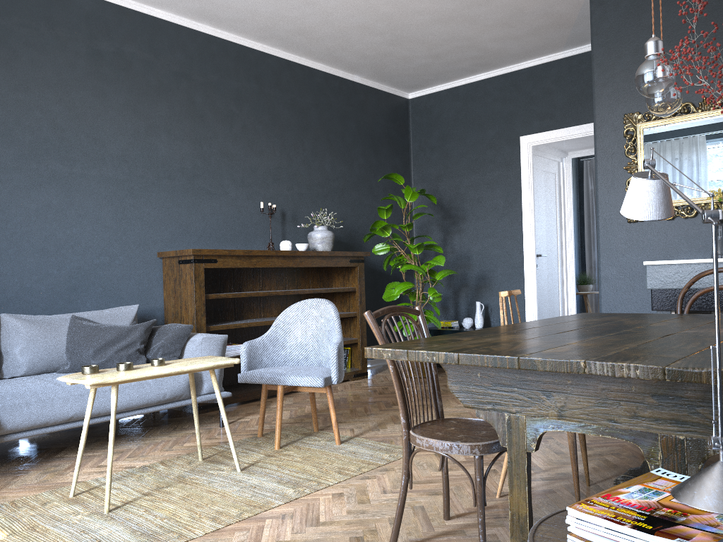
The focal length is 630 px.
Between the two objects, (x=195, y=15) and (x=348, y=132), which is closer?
(x=195, y=15)

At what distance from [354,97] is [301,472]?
4410mm

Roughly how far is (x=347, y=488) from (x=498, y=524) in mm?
723

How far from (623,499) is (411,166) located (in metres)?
6.25

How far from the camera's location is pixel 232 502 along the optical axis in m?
2.61

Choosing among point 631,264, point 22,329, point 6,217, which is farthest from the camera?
point 631,264

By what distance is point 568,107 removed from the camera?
589cm

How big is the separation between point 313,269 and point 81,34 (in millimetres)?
2652

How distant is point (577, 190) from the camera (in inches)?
420

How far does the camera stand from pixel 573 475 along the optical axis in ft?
7.94

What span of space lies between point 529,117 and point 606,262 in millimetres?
2172

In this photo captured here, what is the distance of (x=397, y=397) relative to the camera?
214cm

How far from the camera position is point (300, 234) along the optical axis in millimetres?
5785

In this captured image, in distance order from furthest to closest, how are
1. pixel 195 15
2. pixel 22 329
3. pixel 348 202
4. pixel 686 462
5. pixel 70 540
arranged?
pixel 348 202 → pixel 195 15 → pixel 22 329 → pixel 70 540 → pixel 686 462

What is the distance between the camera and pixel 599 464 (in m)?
2.98

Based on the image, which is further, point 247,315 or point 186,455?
point 247,315

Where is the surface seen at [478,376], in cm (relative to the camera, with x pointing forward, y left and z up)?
(174, -33, -27)

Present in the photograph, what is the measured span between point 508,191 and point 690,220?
2305 mm

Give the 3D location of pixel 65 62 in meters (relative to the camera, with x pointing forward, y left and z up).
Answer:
(4.20, 1.99, 1.47)

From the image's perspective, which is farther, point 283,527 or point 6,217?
point 6,217

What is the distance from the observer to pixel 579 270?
10661 mm

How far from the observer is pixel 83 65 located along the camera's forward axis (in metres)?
4.29

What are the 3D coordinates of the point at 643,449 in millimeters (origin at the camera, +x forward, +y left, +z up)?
(1461, -658, -393)
